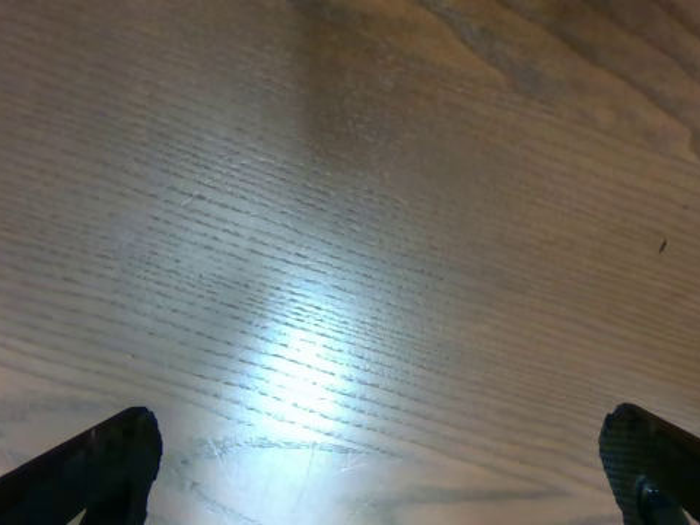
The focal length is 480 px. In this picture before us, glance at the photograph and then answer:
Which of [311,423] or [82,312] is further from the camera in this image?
[311,423]

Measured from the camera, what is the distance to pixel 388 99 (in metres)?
0.18

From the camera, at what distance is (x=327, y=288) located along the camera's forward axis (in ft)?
0.68

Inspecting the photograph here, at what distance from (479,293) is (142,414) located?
0.15 metres

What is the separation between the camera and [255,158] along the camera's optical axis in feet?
0.61

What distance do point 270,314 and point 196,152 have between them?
2.90 inches

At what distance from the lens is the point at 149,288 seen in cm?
20.6

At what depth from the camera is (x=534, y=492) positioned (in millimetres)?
254

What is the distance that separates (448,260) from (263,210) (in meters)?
0.08

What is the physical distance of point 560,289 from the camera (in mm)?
206

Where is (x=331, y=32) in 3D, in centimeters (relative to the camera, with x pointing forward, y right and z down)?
(16.8, -0.6, -8.1)

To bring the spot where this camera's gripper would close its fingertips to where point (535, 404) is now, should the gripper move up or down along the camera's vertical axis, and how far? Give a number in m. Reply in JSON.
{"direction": "down", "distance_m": 0.037}

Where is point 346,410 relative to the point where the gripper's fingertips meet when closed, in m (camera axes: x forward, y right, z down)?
(0.136, -0.007, 0.038)

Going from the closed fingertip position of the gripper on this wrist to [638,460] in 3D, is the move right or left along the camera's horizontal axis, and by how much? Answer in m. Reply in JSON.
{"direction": "right", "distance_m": 0.046}

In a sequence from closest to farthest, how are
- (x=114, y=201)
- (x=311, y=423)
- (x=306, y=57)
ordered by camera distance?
1. (x=306, y=57)
2. (x=114, y=201)
3. (x=311, y=423)

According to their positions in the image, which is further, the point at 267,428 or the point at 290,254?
the point at 267,428

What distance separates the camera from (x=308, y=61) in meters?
0.17

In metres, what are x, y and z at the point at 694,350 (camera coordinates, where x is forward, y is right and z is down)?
(0.220, 0.169, 0.043)

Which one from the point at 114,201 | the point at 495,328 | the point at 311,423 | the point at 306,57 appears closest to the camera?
the point at 306,57

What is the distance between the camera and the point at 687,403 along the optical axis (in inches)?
9.12

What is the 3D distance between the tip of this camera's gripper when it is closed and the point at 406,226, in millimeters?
113

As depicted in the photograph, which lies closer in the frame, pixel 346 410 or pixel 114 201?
pixel 114 201

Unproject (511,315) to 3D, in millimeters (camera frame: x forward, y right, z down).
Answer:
(211, 73, 24)

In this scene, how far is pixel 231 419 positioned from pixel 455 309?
0.12 meters

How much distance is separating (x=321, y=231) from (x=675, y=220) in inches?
5.99

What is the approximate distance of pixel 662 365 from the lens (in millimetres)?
222

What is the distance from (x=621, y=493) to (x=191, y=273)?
171 mm
